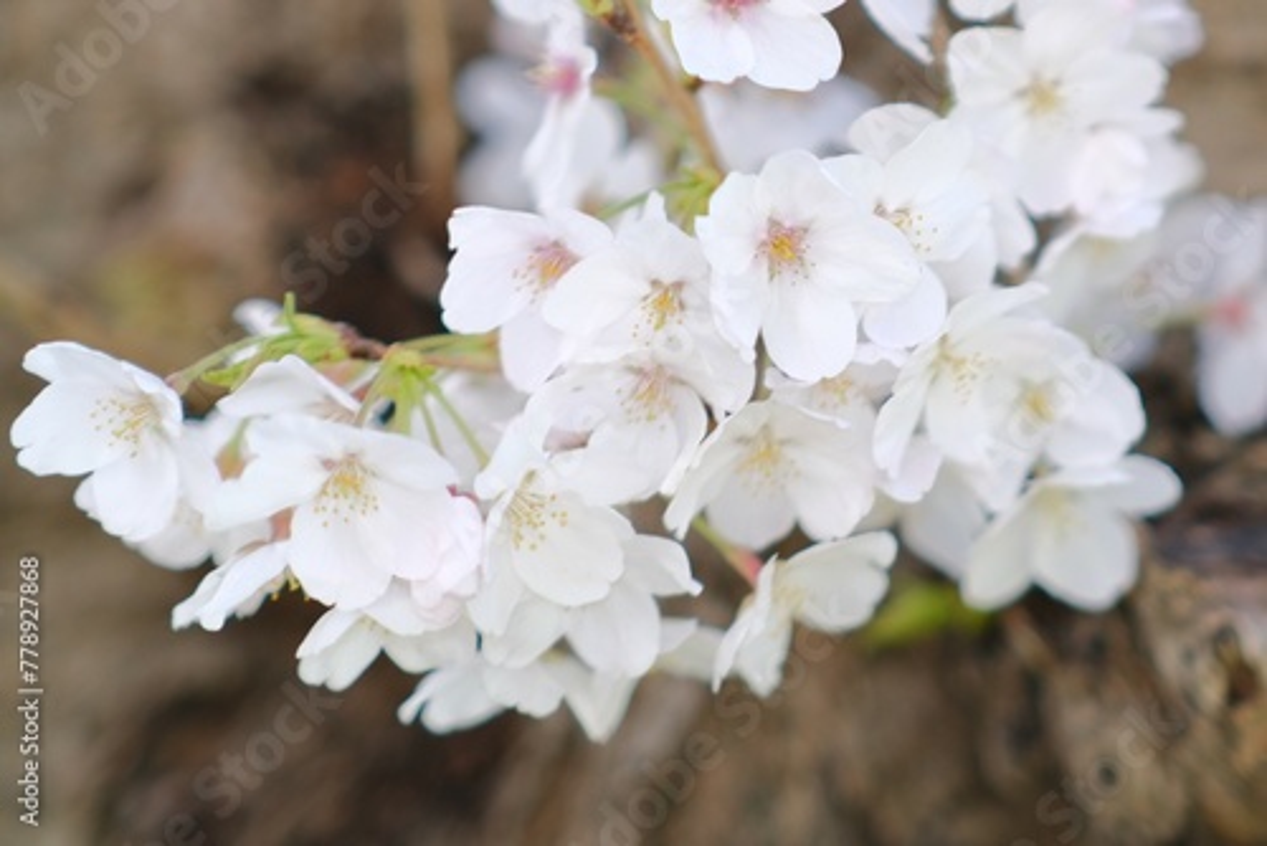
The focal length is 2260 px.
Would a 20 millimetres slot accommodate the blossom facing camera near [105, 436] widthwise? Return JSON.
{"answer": false}
